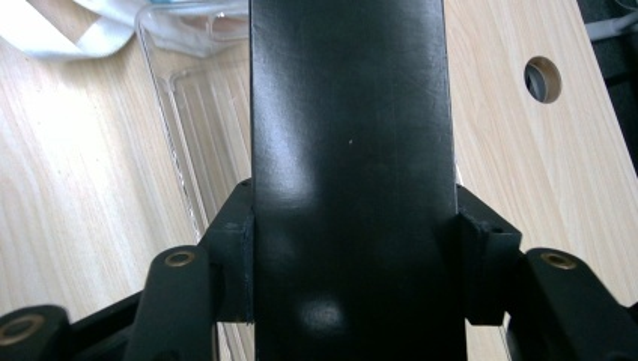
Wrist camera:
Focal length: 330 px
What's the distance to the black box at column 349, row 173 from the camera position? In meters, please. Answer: 0.078
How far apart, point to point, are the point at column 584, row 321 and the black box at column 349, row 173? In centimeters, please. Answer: 5.0
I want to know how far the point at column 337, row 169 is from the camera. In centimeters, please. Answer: 7.8
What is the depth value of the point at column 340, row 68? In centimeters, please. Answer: 7.9
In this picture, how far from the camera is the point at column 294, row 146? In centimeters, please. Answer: 7.9
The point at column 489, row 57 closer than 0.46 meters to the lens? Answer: Yes
